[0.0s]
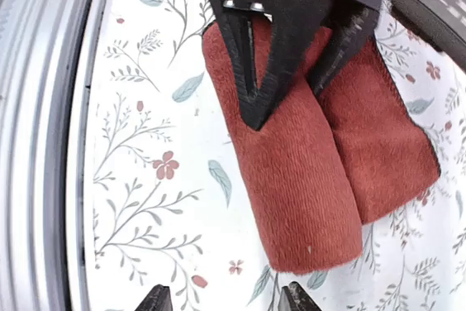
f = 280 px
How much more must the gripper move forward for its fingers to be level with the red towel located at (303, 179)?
Around 41 mm forward.
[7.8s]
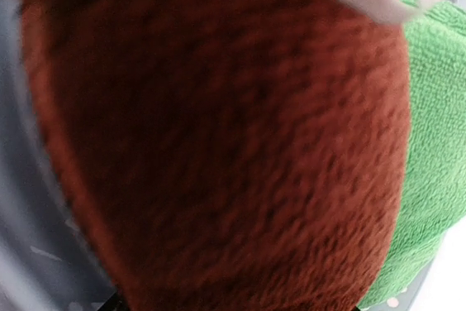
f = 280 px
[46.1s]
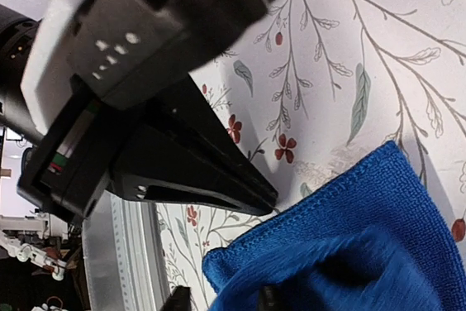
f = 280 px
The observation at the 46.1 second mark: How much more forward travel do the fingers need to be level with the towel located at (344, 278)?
About 6 mm.
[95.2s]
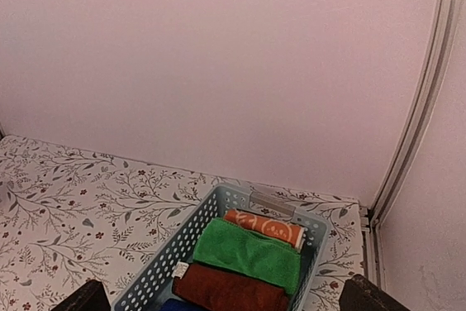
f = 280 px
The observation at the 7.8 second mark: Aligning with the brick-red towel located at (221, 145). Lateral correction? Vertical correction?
The move is 2 mm to the left and 67 mm up.
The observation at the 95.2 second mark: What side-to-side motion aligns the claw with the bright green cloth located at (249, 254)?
Roughly 41 mm to the right.
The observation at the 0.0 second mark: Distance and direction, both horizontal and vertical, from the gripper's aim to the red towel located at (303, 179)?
Just 35 mm to the right and 25 mm up.
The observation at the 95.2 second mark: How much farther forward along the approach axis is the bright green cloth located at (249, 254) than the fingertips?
225 mm in the pointing direction.
